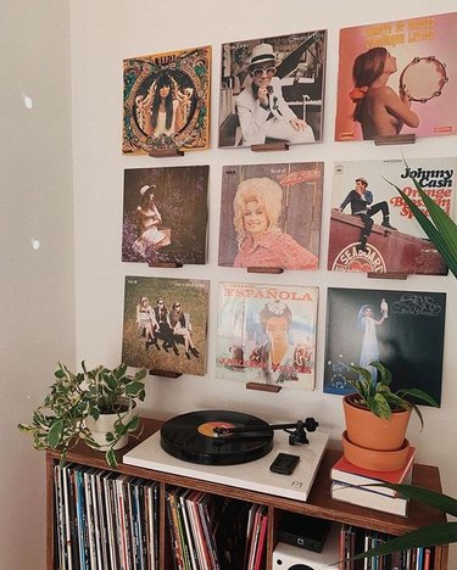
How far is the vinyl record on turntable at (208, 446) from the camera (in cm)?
121.4
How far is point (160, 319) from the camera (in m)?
1.542
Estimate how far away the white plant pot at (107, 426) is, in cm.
129.5
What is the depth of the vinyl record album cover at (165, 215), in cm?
152.3
